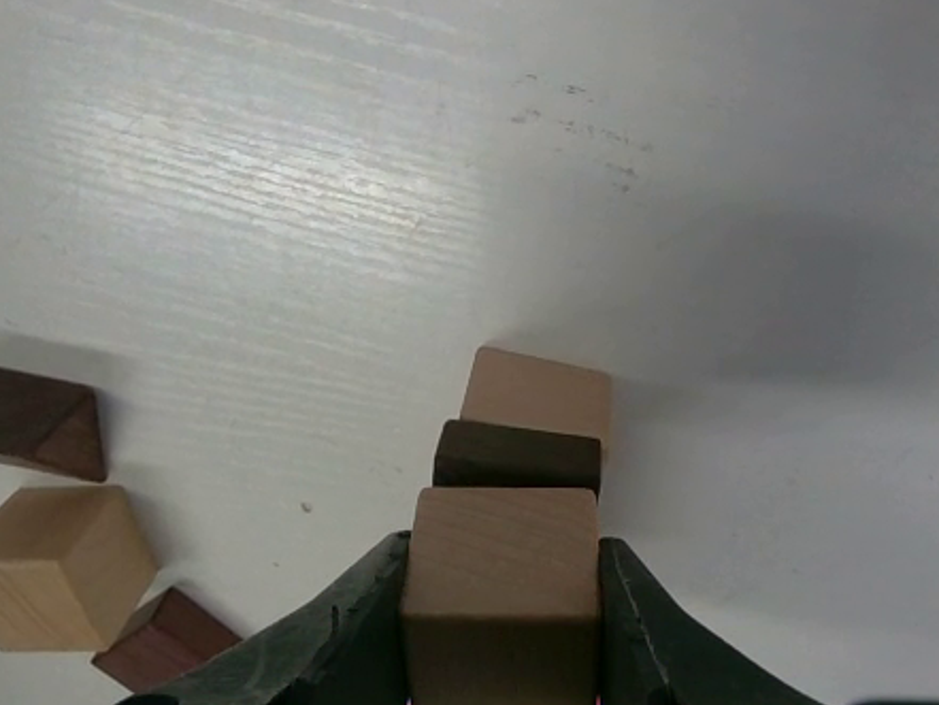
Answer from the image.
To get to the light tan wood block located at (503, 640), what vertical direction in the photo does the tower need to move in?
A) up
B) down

B

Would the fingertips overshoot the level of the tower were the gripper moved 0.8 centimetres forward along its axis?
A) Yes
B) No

B

